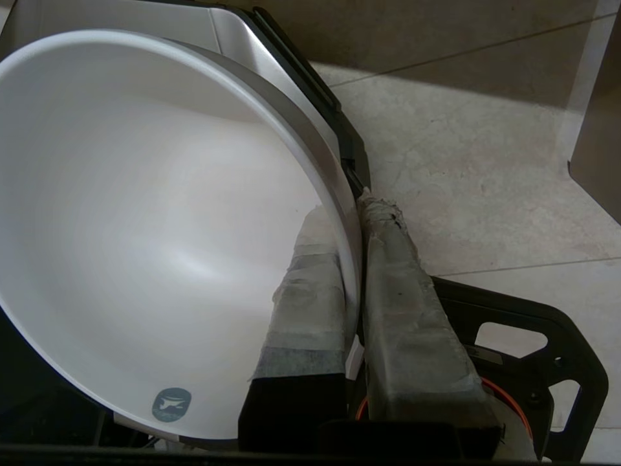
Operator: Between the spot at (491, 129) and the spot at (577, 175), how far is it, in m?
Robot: 0.132 metres
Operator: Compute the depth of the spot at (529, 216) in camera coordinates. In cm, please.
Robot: 62.3 centimetres
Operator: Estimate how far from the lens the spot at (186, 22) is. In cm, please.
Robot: 40.3 centimetres
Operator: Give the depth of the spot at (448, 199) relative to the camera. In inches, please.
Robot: 25.5 inches
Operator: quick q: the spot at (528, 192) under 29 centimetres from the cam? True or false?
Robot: false
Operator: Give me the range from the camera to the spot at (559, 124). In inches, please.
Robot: 22.2 inches
